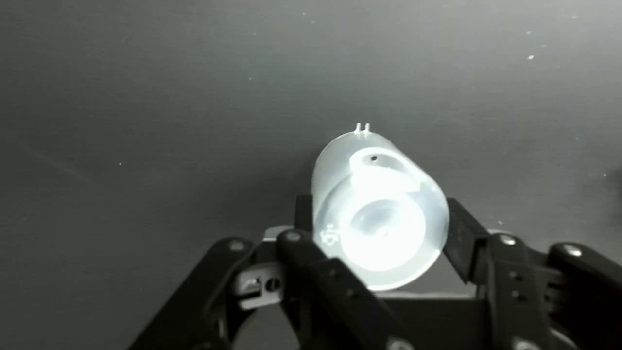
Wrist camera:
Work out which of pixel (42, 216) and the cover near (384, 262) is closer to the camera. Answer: cover near (384, 262)
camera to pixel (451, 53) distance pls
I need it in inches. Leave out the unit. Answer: 7.7
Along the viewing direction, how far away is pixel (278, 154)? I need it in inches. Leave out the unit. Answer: 8.3
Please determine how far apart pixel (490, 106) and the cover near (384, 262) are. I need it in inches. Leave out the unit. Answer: 4.6
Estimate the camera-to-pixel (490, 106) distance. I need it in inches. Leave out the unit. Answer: 8.0
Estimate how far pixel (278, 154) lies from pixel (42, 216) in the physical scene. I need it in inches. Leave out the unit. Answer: 5.9
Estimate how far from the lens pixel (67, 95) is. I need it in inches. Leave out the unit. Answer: 7.9
